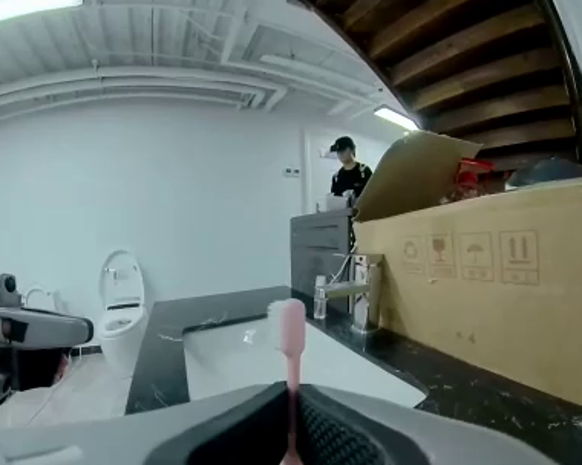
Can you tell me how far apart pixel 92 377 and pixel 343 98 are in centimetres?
366.0

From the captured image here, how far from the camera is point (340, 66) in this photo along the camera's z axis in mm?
2083

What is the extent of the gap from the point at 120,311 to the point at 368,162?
3.33 metres

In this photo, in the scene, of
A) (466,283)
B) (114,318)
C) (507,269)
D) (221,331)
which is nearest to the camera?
(507,269)

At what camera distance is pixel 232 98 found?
230.5cm

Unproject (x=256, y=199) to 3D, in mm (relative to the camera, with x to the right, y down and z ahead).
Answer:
(-366, -356, 2486)

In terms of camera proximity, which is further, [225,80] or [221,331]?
[225,80]

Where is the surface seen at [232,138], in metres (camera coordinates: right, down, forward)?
(-0.616, -1.008, 2.400)

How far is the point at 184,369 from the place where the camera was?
320mm

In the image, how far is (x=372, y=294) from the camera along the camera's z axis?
44.2 centimetres

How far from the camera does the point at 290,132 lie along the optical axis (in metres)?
2.65

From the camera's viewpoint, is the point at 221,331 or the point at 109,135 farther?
the point at 109,135

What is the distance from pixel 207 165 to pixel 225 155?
223mm

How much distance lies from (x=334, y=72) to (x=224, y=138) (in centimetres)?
126.4

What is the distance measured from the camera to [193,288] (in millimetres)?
2194

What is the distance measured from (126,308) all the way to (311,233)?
75.03 inches

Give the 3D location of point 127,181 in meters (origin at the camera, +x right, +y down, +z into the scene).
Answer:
(-1.557, -0.544, 1.993)

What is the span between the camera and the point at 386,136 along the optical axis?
320.3cm

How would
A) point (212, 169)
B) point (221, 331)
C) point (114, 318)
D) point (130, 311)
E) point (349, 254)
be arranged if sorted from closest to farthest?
point (221, 331), point (349, 254), point (114, 318), point (130, 311), point (212, 169)

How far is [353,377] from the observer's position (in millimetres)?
306

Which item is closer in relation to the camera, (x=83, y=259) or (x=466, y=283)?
(x=466, y=283)

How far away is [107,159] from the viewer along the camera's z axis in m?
1.92

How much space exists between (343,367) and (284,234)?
89.41 inches
